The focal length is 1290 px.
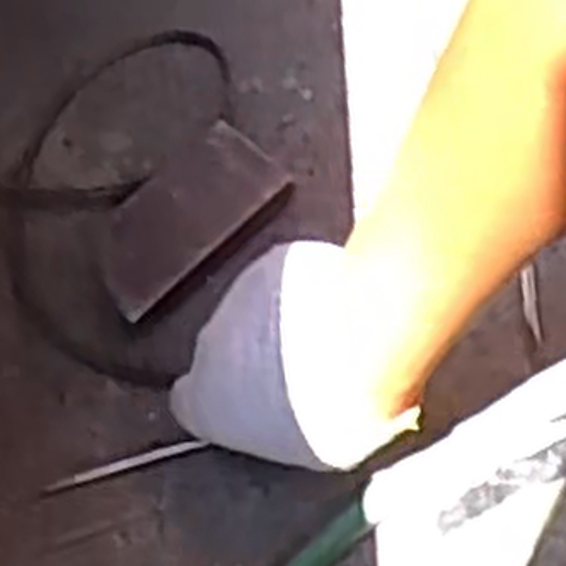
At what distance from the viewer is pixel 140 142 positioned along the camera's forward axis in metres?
0.755

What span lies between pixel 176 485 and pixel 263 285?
129 millimetres

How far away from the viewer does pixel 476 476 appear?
606mm

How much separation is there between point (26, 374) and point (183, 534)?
0.125 meters

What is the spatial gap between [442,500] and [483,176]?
23.0cm

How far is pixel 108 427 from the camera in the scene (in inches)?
25.68

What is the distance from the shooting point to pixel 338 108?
2.482 feet

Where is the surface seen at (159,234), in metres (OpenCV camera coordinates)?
(-0.065, -0.026, 0.676)

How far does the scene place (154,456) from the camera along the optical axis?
2.088 feet

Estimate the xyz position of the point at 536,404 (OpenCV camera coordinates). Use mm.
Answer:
(121, 58, 622)

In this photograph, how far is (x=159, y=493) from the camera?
2.055 ft

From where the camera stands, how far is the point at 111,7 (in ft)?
2.602

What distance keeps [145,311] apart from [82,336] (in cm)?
4.3

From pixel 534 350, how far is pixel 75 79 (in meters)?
0.318

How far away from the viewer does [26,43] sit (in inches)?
31.74

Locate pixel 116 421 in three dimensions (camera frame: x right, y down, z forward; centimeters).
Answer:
(-8.3, 6.9, 65.3)

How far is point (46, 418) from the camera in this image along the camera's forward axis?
66.2 cm

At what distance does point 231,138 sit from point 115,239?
0.269 feet
